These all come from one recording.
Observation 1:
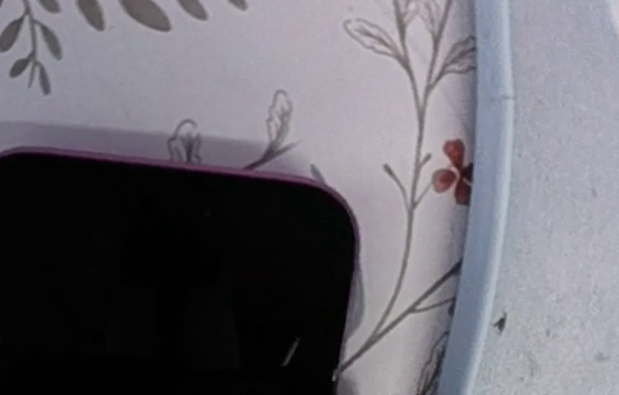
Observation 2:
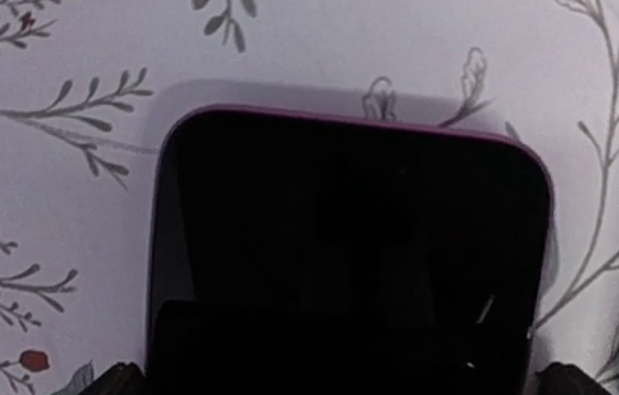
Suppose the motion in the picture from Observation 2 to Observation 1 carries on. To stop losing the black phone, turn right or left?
left
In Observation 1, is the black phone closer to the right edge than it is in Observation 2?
no
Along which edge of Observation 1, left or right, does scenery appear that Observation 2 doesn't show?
right
